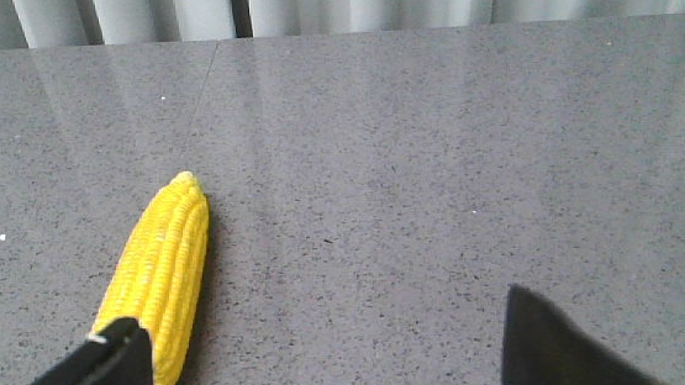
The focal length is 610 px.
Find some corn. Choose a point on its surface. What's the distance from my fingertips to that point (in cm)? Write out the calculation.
Where the fingertips would meet: pixel (335, 356), depth: about 11.7 cm
Corn: pixel (154, 286), depth: about 32.0 cm
Forward = object depth - fingertip depth = 32.0 - 11.7 = 20.3 cm
Right of the fingertips: about -8.9 cm
Down from the fingertips: about 1.9 cm
Total distance = sqrt(forward^2 + right^2 + down^2) = sqrt(20.3^2 + (-8.9)^2 + 1.9^2) = 22.2 cm
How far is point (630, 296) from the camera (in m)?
0.359
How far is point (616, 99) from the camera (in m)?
0.541
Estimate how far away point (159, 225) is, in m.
0.363
